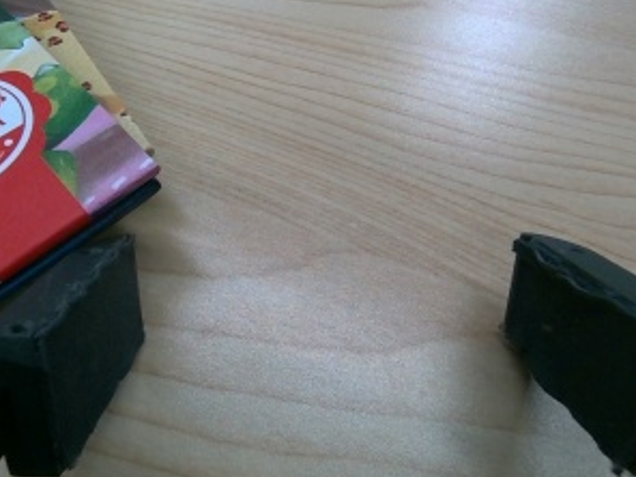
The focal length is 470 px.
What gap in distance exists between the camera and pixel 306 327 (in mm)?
102

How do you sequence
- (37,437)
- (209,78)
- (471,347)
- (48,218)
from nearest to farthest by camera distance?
1. (37,437)
2. (48,218)
3. (471,347)
4. (209,78)

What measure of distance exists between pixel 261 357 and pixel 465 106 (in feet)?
0.295

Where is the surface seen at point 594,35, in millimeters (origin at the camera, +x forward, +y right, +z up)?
(151, 86, 64)

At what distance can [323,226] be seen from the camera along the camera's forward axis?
4.49 inches

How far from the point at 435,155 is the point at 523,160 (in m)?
0.023

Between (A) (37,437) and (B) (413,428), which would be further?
(B) (413,428)

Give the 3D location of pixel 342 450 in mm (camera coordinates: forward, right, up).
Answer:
(91, 5, -41)

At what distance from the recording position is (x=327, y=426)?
0.304 ft

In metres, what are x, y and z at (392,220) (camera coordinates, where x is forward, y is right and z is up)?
(0.116, 0.018, 0.005)

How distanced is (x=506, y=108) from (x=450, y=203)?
0.124 ft

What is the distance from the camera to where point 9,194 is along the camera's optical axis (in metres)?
0.080

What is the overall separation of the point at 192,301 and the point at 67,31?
76 millimetres

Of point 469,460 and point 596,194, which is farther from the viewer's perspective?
point 596,194

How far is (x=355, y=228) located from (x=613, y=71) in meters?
0.096

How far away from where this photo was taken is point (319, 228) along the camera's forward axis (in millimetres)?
114

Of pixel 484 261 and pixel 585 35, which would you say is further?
pixel 585 35

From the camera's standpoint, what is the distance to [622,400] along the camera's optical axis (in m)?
0.067

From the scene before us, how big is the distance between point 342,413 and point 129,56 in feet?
0.392

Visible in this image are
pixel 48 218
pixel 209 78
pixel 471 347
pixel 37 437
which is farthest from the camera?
pixel 209 78

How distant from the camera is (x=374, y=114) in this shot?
13.2 centimetres

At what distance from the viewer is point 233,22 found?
0.148m

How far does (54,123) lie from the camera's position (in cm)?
8.8
